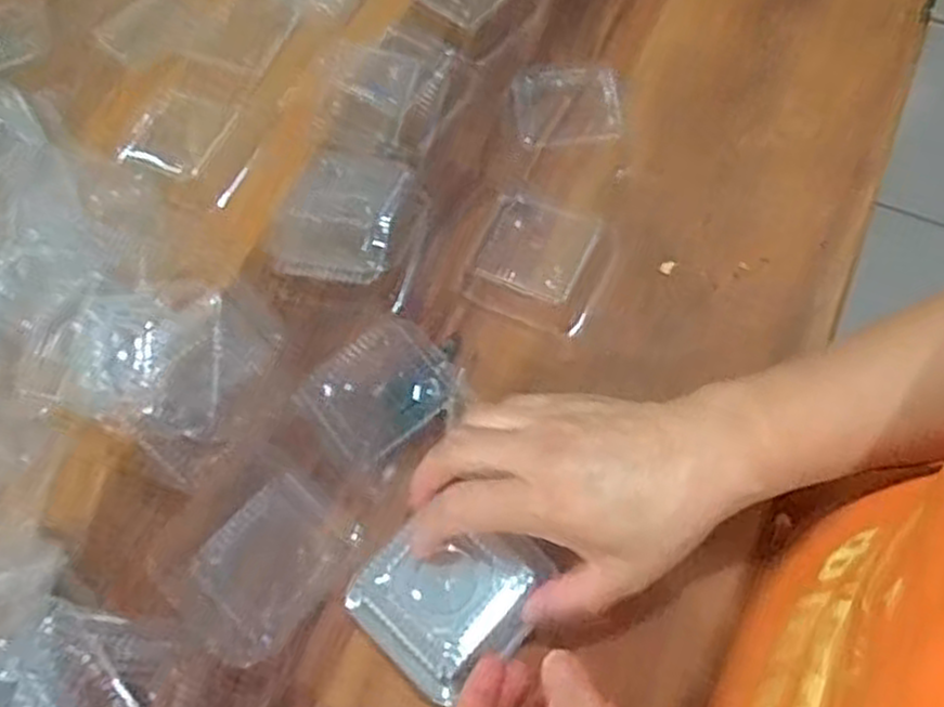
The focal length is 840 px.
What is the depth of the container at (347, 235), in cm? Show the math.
Endpoints: (281, 204), (423, 241)
Physical size ≈ 8.9 cm
Size in pixels = √((423 − 281)² + (241 − 204)²) = 147 px
Distance = focal length × physical size ÷ size in pixels = 840 × 8.9 ÷ 147 = 50.9 cm
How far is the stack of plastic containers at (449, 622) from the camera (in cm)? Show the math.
Endpoints: (401, 676), (543, 547)
Physical size ≈ 9.3 cm
Size in pixels = √((543 − 401)² + (676 − 547)²) = 192 px
Distance = focal length × physical size ÷ size in pixels = 840 × 9.3 ÷ 192 = 40.7 cm
